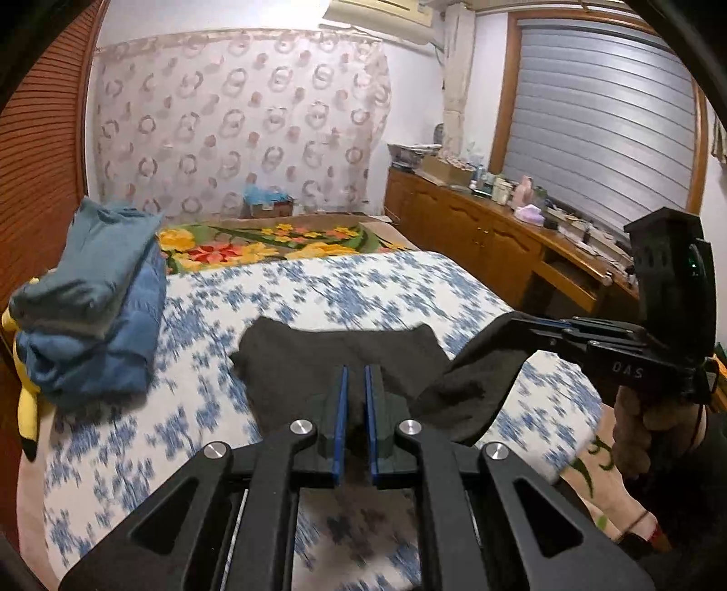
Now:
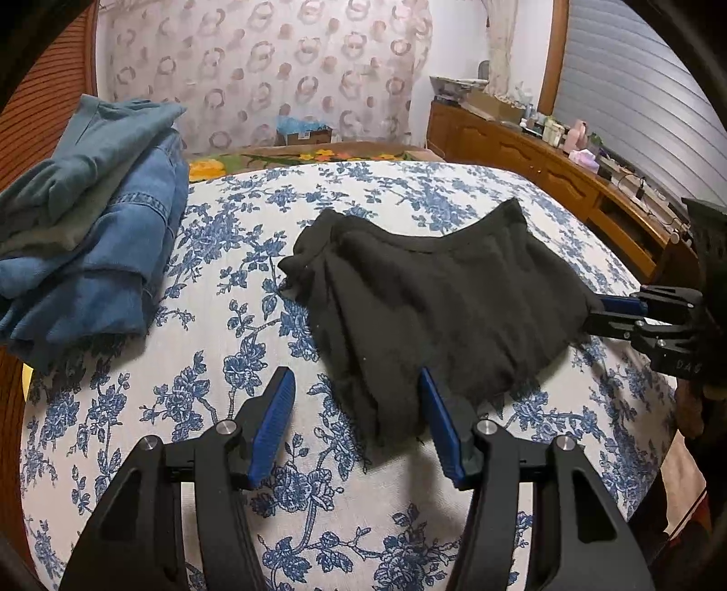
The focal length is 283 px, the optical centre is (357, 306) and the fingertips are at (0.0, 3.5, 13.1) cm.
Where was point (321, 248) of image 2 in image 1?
[254, 344]
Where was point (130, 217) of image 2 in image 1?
[135, 320]
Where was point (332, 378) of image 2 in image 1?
[258, 424]
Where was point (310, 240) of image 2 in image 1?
[249, 336]
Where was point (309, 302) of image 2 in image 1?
[245, 379]
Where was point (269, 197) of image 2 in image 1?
[225, 296]
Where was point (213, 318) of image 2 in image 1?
[188, 385]
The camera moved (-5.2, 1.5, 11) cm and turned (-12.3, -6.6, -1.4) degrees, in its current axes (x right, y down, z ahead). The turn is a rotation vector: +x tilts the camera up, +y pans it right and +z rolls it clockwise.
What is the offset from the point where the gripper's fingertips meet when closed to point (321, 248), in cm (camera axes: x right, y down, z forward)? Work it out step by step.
Match in image 1: (254, 344)
Lens distortion: too large to triangulate
Depth ≈ 17.7 cm
Right of the camera = (x − centre x) × depth ÷ focal length = (321 − 357) × 17.7 ÷ 283 = -2.3 cm
Down from the camera = (y − centre y) × depth ÷ focal length = (248 − 306) × 17.7 ÷ 283 = -3.6 cm
Offset = (right, down, depth) − fingertips = (-2.3, -3.6, 17.7) − (0.0, 3.5, 13.1) = (-2.3, -7.1, 4.6) cm
Between the fingers? no
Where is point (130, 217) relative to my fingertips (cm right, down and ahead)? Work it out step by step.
Match in image 1: (135, 320)
Lens distortion: too large to triangulate
Depth ≈ 12.4 cm
Right of the camera ≈ -13.8 cm
Down from the camera ≈ -5.4 cm
Offset = (right, down, depth) − fingertips = (-13.8, -5.4, 12.4) − (0.0, 3.5, 13.1) = (-13.8, -8.9, -0.7) cm
Between the fingers? no
